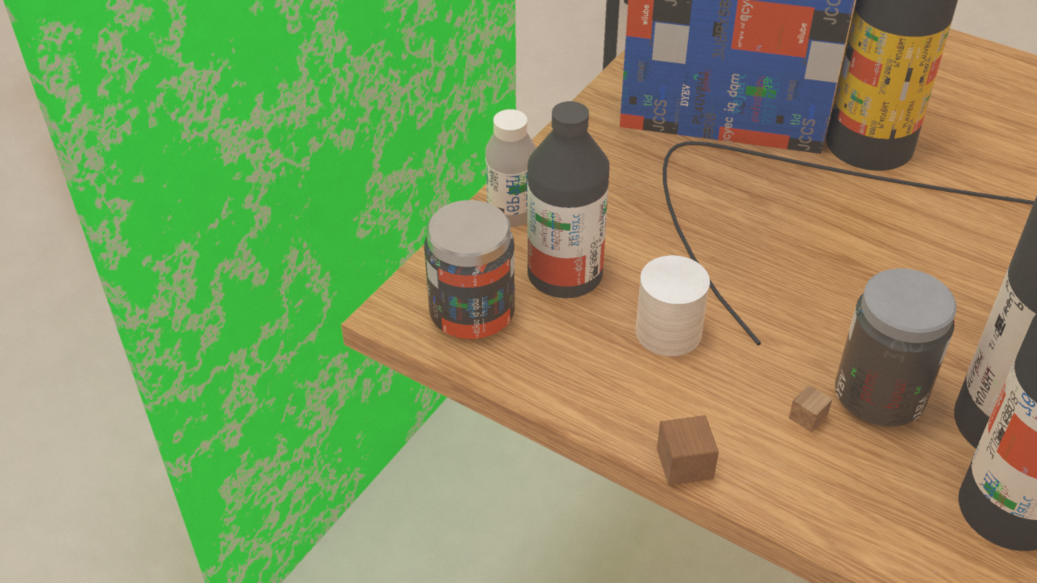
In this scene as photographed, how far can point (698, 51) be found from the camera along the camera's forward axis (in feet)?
3.835

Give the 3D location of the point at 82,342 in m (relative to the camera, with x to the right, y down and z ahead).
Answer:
(-0.776, 0.092, 2.166)

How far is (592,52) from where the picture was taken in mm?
2802

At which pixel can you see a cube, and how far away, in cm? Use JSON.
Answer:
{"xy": [687, 450], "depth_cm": 91.5}

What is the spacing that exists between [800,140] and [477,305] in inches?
16.13

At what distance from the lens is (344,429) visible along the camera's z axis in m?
1.802

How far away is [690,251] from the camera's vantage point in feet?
3.660

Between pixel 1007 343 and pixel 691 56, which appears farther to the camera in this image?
pixel 691 56

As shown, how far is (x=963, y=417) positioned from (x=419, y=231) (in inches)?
37.69

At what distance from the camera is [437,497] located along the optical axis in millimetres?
1929

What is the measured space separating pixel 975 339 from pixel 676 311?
26.9 cm

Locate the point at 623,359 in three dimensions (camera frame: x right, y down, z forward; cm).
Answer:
(8.9, 5.8, 102.7)

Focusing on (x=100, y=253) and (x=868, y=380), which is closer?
(x=868, y=380)

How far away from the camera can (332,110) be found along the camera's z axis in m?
1.458

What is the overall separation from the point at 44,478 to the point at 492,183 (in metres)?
1.189

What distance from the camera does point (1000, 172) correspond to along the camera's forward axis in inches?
47.23

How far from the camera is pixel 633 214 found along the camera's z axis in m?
1.158
